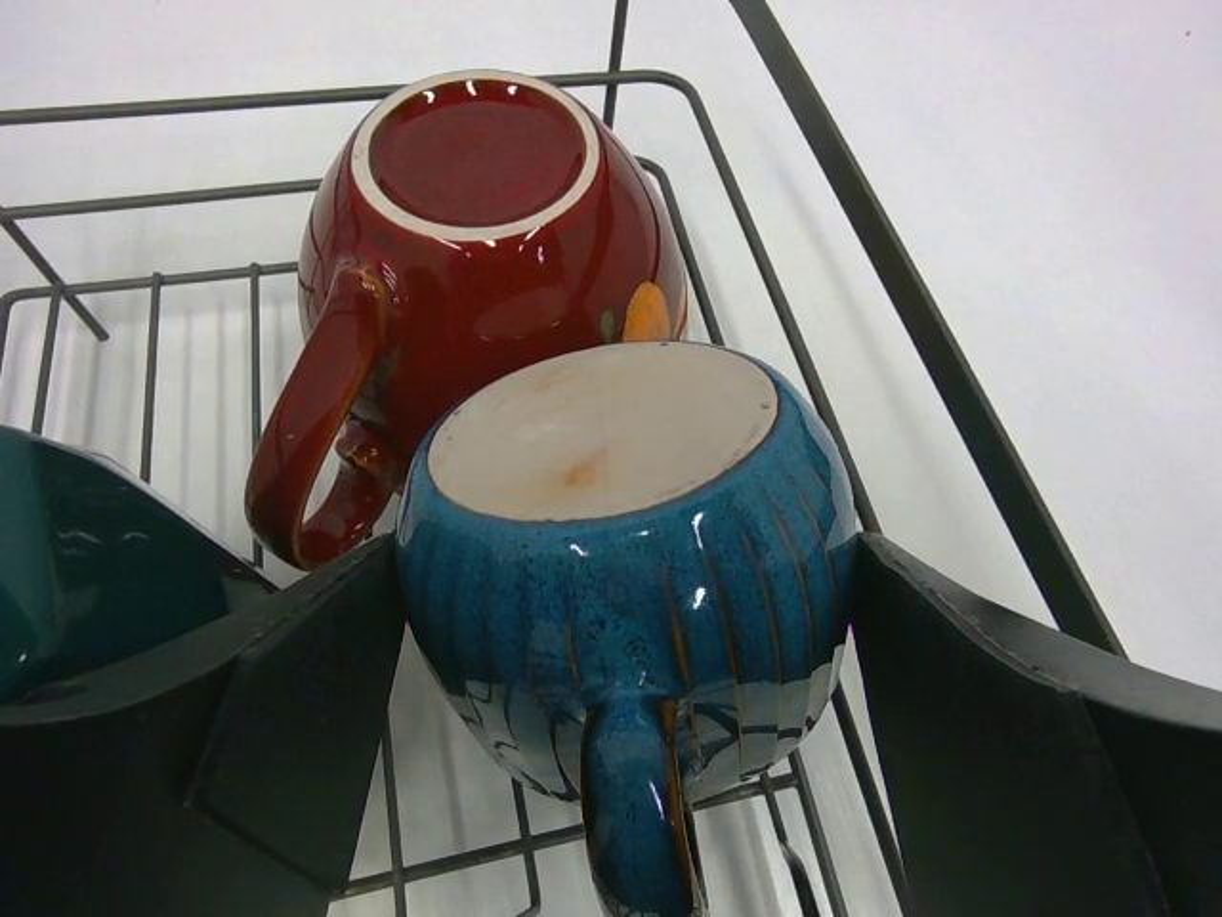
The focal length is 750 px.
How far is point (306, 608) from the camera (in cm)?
10.4
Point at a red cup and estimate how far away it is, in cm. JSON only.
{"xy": [489, 237], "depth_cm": 15.1}
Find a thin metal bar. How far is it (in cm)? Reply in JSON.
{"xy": [155, 291], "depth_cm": 26.1}
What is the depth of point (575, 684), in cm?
10.5
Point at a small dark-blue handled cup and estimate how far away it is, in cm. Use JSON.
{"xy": [631, 526], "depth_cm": 10.5}
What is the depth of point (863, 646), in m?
0.132
